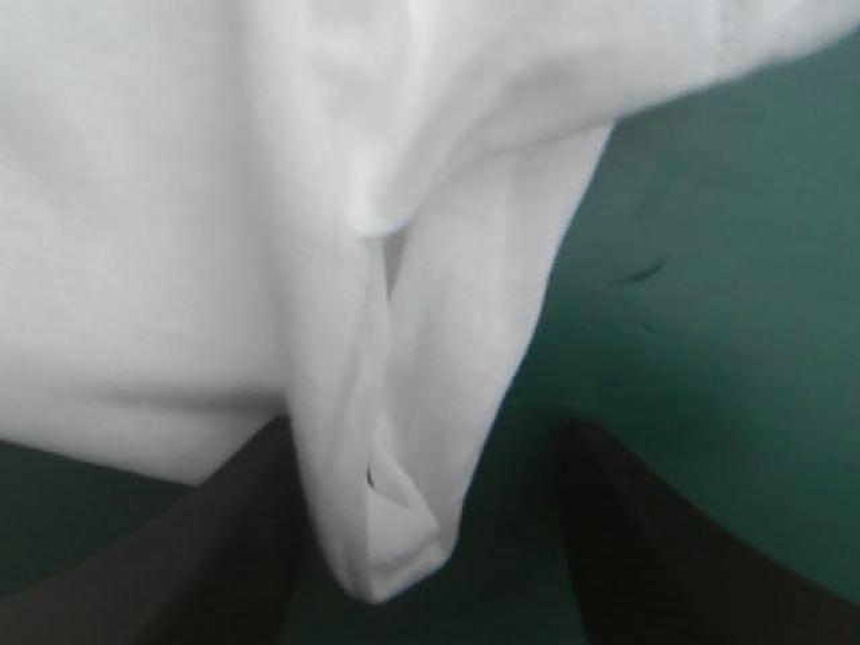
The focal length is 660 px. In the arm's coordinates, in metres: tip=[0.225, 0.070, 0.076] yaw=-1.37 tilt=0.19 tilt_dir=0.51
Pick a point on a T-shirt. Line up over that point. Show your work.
T-shirt: at (403, 509)
Going straight down, the gripper lands at: (436, 465)
Gap right in the image ≈ -0.005 m
Gap up in the image ≈ -0.001 m
Image right, in the arm's axes = (cos(yaw), sin(yaw)) = (cos(-1.37), sin(-1.37)) = (0.199, -0.980)
Image up, in the arm's axes = (-sin(yaw), cos(yaw)) = (0.980, 0.199)
Move = gap right · image right + gap up · image up = -0.005 · (0.199, -0.980) + (-0.001) · (0.980, 0.199) = (-0.002, 0.005) m
Target = tip + move = (0.225, 0.070) + (-0.002, 0.005) = (0.223, 0.075) m
Length of the move = √((-0.002)² + 0.005²) = 0.005 m
Already lined up (within 0.02 m)? 0.005 < 0.02, so yes
